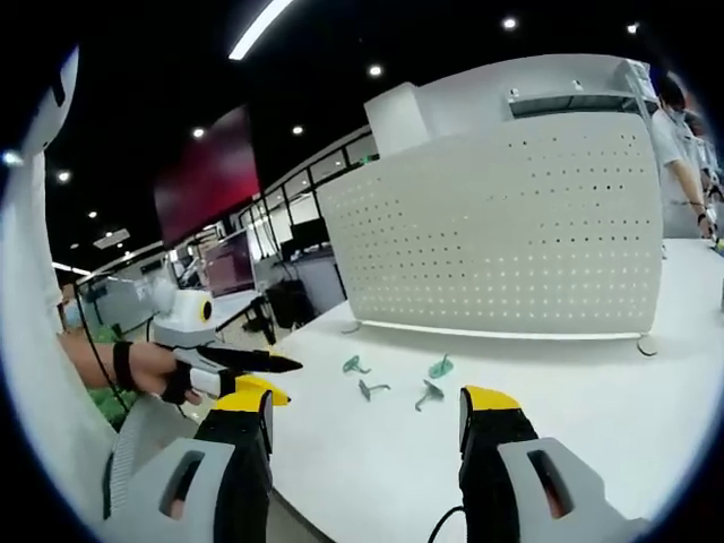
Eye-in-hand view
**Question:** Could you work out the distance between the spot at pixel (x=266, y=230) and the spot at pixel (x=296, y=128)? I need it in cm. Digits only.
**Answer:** 340.1

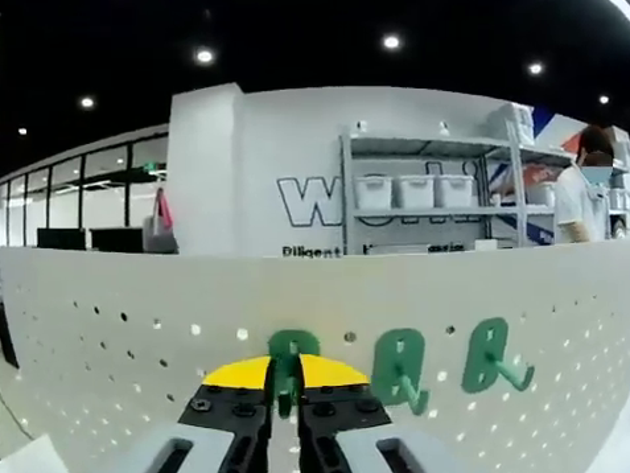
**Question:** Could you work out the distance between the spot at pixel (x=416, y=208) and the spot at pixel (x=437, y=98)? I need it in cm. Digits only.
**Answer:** 148.1

